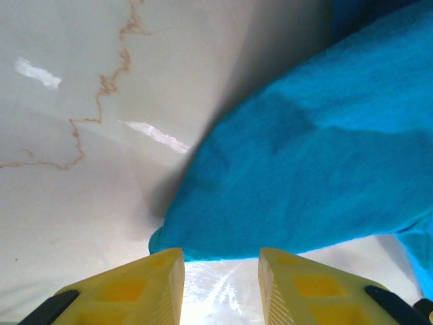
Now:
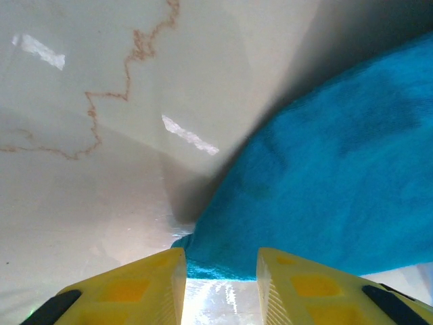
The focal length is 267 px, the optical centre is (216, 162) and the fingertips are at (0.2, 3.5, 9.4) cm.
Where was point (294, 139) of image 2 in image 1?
[233, 143]
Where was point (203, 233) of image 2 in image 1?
[171, 223]
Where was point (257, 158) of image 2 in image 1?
[206, 160]
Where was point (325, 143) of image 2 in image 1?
[259, 145]
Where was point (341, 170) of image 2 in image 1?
[277, 165]
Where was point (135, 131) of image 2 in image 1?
[110, 144]
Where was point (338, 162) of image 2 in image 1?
[273, 159]
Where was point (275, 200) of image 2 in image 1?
[226, 192]
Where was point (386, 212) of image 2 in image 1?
[319, 197]
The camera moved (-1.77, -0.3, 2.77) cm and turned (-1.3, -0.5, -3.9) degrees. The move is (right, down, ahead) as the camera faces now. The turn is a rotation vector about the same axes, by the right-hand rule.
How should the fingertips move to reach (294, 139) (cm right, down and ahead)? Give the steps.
Match in image 1: (233, 143)
Lens distortion: small
Without the rotation = (233, 143) rotated by (1.3, 0.5, 3.9) degrees = (237, 138)
Disparity in x = 237 - 294 = -57 px
Pixels from centre = 237 - 216 = 21 px
Depth = (focal length * move right - pixels from centre * move ahead) / disparity = (267 * (-1.77) - 21 * 2.77) / (-57) = (-472.59 - 58.17) / (-57) = -530.76 / (-57) = 9.3 cm
Right of the camera = (x - centre x) * depth / focal length = (294 - 216) * 9.3 / 267 = 2.7 cm
Down from the camera = (y - centre y) * depth / focal length = (139 - 162) * 9.3 / 267 = -0.8 cm
Offset = (right, down, depth) - fingertips = (2.7, -0.8, 9.3) - (0.2, 3.5, 9.4) = (2.5, -4.3, -0.1) cm
Between the fingers? no
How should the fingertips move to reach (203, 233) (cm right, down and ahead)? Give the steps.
Match in image 1: (171, 223)
Lens distortion: small
Without the rotation = (171, 223) rotated by (1.3, 0.5, 3.9) degrees = (170, 213)
Disparity in x = 170 - 203 = -33 px
Pixels from centre = 170 - 216 = -46 px
Depth = (focal length * move right - pixels from centre * move ahead) / disparity = (267 * (-1.77) - (-46) * 2.77) / (-33) = (-472.59 - (-127.42)) / (-33) = -345.17 / (-33) = 10.5 cm
Right of the camera = (x - centre x) * depth / focal length = (203 - 216) * 10.5 / 267 = -0.5 cm
Down from the camera = (y - centre y) * depth / focal length = (233 - 162) * 10.5 / 267 = 2.8 cm
Offset = (right, down, depth) - fingertips = (-0.5, 2.8, 10.5) - (0.2, 3.5, 9.4) = (-0.7, -0.7, 1.1) cm
Between the fingers? maybe
